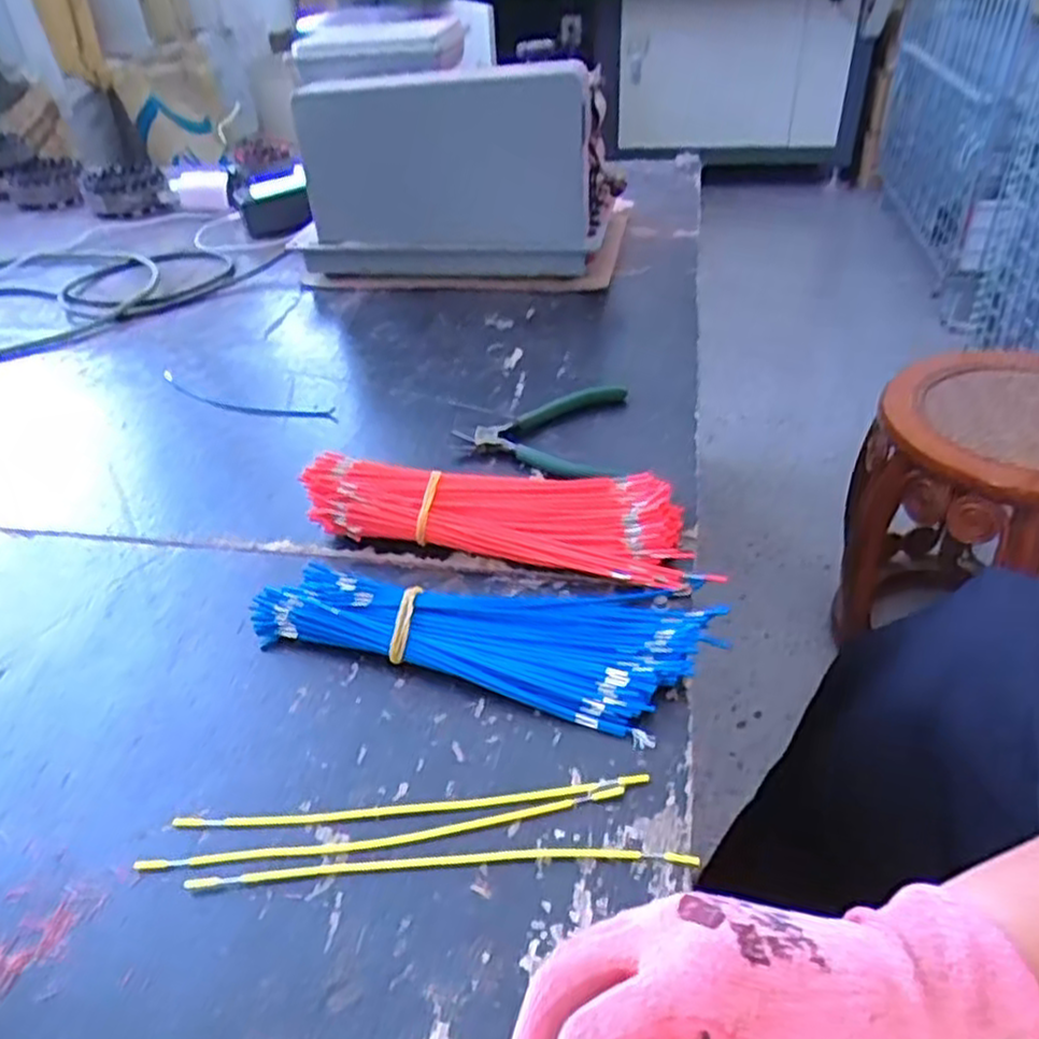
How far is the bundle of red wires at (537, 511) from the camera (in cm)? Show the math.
Edge pixels: (308, 511), (724, 579)
Physical size ≈ 28.1 cm
Size in pixels = √((724 − 308)² + (579 − 511)²) = 422 px
Focal length ≈ 800 px
Distance = focal length × physical size / size in pixels = 800 × 28.1 / 422 = 53.3 cm
